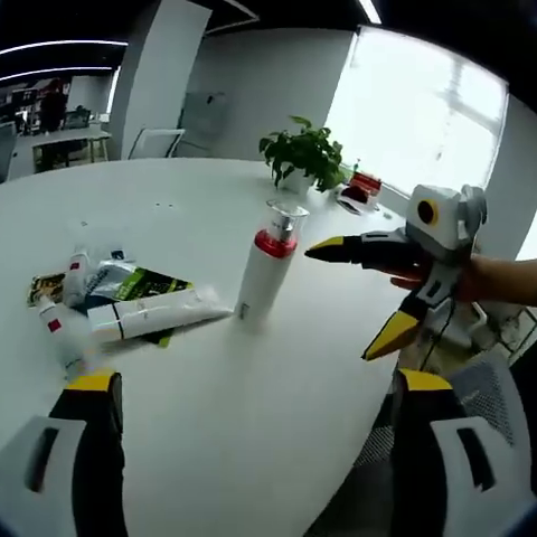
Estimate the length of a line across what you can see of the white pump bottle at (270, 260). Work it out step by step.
Physical size ~ 4.3 cm
Edges: (250, 252), (287, 267)
Size in the image = sqrt((287 - 250)**2 + (267 - 252)**2) = 40 px
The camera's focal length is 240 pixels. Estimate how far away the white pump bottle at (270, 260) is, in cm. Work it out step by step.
Depth = focal length * physical size / size in the image = 240 * 4.3 / 40 = 25.8 cm
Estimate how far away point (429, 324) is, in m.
0.15
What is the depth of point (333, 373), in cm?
27.9
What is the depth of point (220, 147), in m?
2.94
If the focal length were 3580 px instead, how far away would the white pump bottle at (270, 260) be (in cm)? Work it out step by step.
Depth = focal length * physical size / size in the image = 3580 * 4.3 / 40 = 384.9 cm
